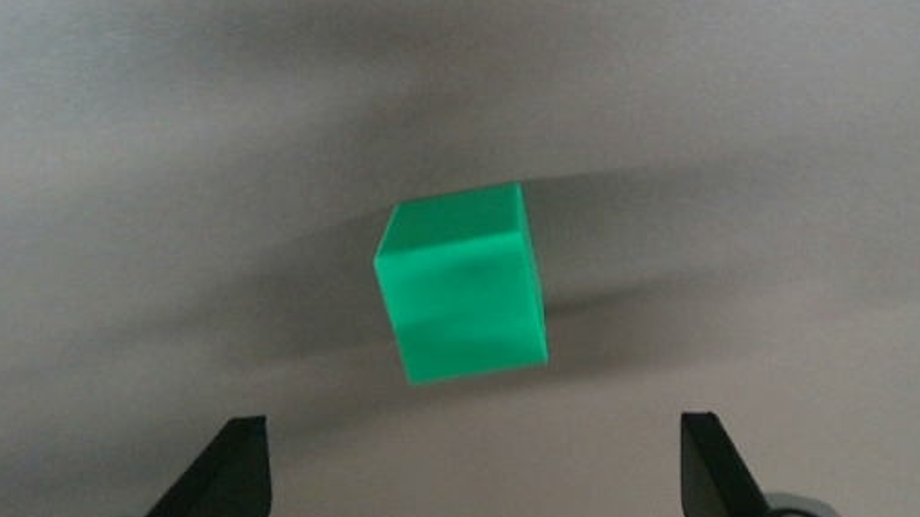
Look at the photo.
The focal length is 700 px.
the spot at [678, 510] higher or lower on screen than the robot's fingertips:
lower
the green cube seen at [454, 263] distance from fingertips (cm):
4
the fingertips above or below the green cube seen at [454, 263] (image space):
below
